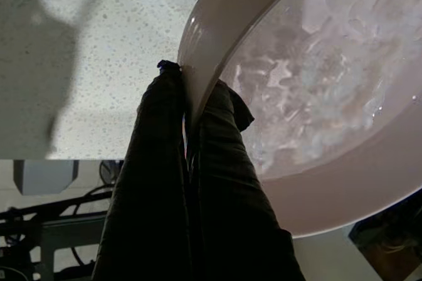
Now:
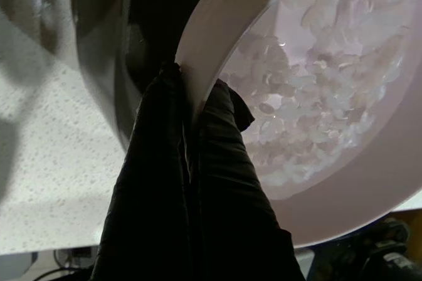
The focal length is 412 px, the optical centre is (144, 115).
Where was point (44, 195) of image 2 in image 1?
[124, 104]
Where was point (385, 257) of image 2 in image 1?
out of view
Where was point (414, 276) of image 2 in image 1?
out of view
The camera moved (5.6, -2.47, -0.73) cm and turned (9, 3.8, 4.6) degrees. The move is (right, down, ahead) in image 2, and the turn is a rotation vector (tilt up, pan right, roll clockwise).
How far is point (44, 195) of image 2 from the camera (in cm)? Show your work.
Same point in image 1: (124, 104)
Lens distortion: small
Without the rotation = (124, 104) rotated by (-9, -3.8, -4.6) degrees = (98, 172)
Shift in x = 98 − 44 = 54 px
Pixels from centre = 98 − 144 = -46 px
Depth = (focal length × move right − pixels from centre × move ahead) ÷ shift = (412 × 5.6 − (-46) × (-0.73)) ÷ 54 = (2307.2 − 33.58) ÷ 54 = 2273.62 ÷ 54 = 42.1 cm
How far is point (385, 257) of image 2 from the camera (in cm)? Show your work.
Same point in image 1: out of view, so can't triangulate
Depth by eye ≈ 65.5 cm
